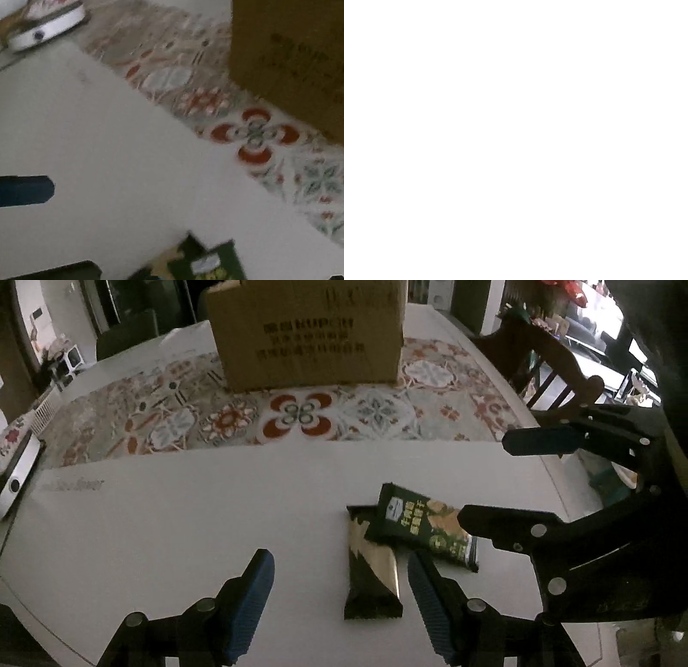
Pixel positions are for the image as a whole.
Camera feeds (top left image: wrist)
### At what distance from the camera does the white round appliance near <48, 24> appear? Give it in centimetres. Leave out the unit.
69.6

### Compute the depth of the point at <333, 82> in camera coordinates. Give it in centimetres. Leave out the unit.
25.1

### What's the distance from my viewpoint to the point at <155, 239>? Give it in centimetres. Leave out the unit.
23.2

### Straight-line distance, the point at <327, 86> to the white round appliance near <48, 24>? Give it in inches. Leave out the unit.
28.0

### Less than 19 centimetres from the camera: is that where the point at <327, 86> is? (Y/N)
N

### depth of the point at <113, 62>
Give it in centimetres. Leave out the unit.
52.4

